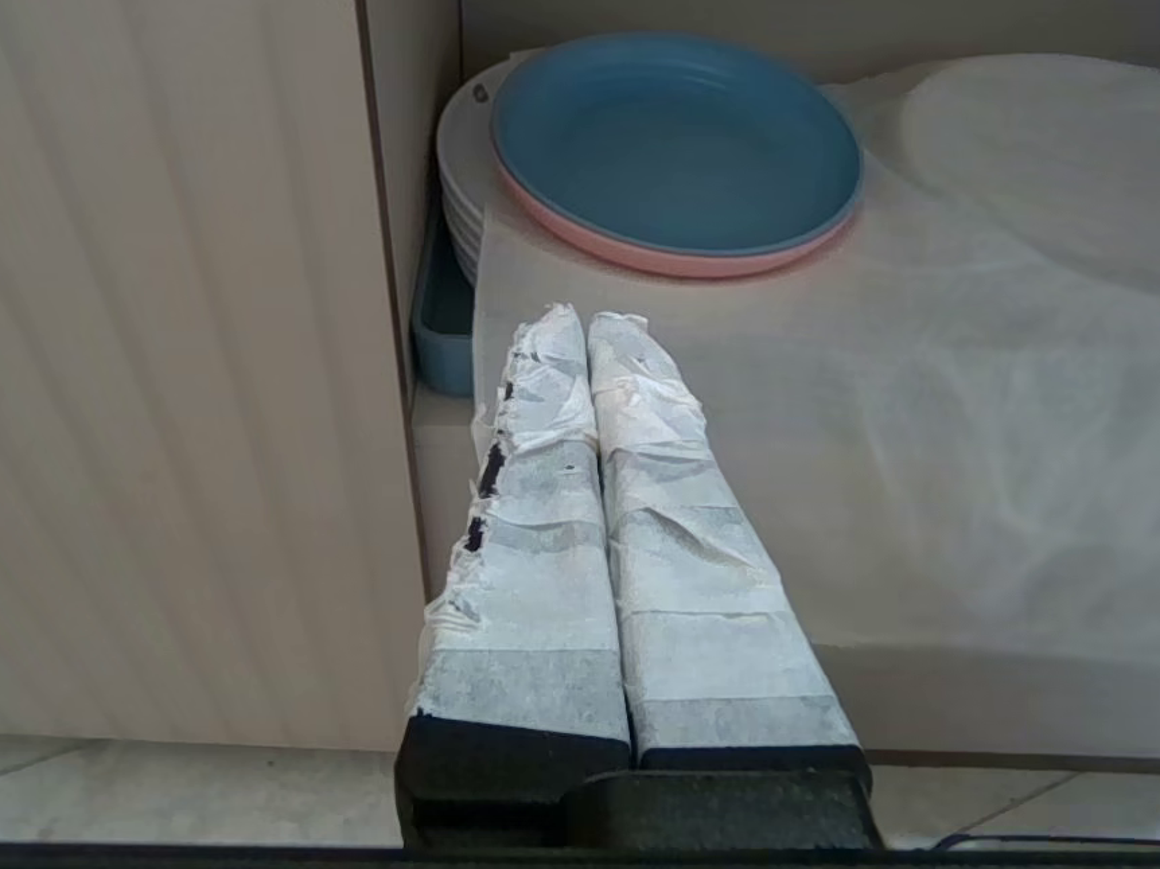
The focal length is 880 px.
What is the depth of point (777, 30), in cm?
62.3
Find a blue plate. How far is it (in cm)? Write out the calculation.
Position in the image: (668, 137)
Edges: (494, 117), (862, 170)
Apparent size = √((862 - 494)² + (170 - 117)²) = 372 px
Physical size ≈ 18.8 cm
Distance from the camera = focal length × physical size / apparent size = 880 × 18.8 / 372 = 44.5 cm
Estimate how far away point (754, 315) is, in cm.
40.0
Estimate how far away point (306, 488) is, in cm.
42.4
